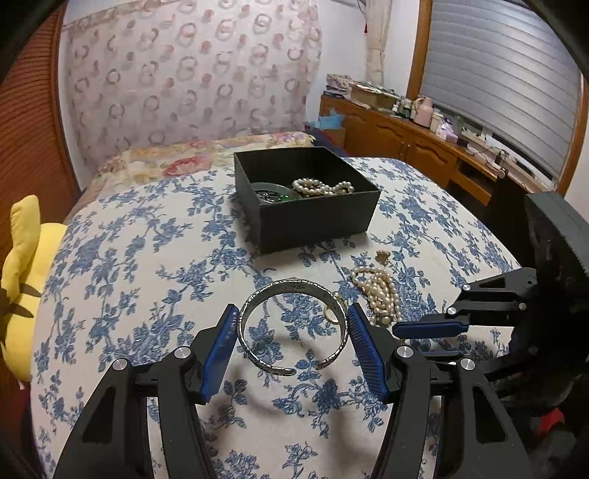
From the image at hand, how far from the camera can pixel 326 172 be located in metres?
0.30

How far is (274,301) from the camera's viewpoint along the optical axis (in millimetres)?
181

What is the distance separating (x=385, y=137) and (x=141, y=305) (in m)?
1.75

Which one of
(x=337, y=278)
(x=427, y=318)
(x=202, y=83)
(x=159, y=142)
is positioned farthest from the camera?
(x=159, y=142)

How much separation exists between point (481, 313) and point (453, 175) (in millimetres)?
1331

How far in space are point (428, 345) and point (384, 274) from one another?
0.08 m

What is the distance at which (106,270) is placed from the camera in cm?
17.8

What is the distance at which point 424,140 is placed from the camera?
1.16m

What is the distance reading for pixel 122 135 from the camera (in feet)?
4.36

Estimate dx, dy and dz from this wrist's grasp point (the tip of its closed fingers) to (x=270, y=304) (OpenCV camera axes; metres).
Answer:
(-0.019, 0.009, 0.048)

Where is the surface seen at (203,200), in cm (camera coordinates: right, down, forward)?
(-11.9, -6.5, 27.4)

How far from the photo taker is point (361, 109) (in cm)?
153.9

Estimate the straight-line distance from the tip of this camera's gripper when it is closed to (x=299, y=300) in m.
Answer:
0.05

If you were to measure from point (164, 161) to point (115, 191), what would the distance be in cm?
36.6

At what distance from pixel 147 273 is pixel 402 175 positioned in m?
0.46

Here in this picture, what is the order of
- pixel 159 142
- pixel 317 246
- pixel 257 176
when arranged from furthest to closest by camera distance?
pixel 159 142, pixel 257 176, pixel 317 246

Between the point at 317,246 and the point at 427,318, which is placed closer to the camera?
the point at 427,318

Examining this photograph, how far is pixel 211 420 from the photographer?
0.356ft

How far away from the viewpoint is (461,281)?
0.21 m

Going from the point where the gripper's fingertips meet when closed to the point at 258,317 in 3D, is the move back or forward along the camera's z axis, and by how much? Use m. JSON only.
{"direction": "forward", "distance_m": 0.039}

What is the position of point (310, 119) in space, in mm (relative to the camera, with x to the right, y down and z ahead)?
(169, -1356, 2074)

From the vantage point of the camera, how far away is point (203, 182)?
12.07 inches

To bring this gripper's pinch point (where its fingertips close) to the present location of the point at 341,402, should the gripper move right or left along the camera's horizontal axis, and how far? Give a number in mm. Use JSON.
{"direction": "right", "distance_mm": 32}

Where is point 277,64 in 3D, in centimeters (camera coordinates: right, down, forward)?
(-14.7, -165.8, 151.1)

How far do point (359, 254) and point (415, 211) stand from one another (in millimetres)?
156

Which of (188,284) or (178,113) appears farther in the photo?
(178,113)

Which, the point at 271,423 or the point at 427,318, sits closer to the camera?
the point at 271,423
